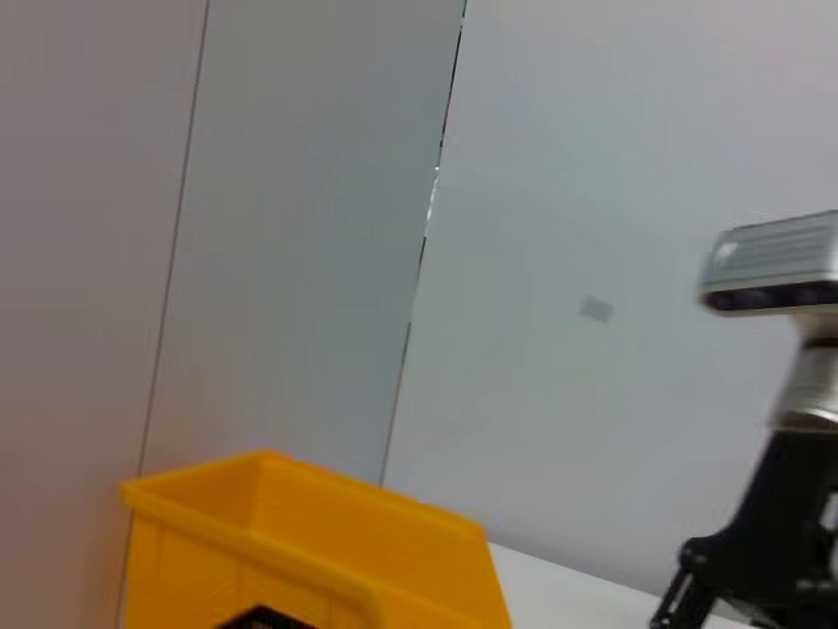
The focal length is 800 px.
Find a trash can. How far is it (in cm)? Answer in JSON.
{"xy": [271, 562], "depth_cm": 43.3}
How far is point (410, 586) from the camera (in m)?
0.536
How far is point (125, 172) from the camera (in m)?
0.453
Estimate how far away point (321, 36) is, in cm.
60.8
